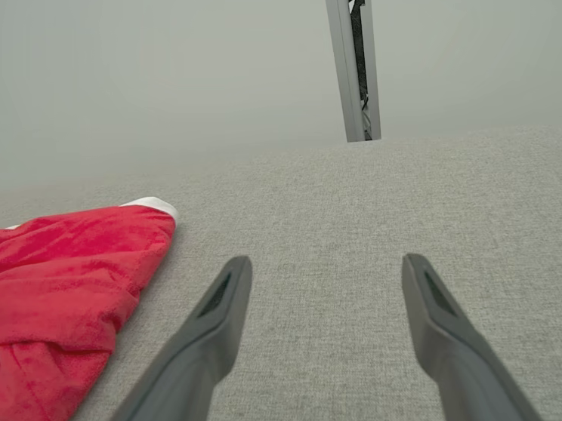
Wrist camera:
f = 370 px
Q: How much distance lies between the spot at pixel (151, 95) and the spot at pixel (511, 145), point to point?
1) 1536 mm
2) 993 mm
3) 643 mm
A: 3) 643 mm
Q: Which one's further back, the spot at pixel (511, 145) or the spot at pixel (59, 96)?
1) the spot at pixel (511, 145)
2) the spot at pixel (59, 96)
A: 2) the spot at pixel (59, 96)
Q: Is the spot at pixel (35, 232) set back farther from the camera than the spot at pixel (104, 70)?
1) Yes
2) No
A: 2) No
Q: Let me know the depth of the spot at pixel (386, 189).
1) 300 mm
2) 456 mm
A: 1) 300 mm
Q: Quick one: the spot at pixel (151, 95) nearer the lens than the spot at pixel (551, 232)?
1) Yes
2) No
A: 2) No
